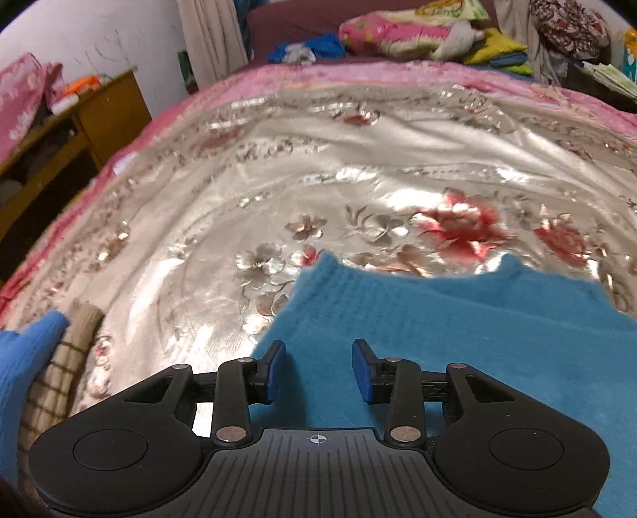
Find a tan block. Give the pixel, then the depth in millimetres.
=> No tan block in this image
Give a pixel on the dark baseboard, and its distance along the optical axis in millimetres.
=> No dark baseboard visible
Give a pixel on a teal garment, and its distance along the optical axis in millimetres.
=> (458, 351), 164 mm
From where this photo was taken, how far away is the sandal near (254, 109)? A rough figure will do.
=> No sandal visible
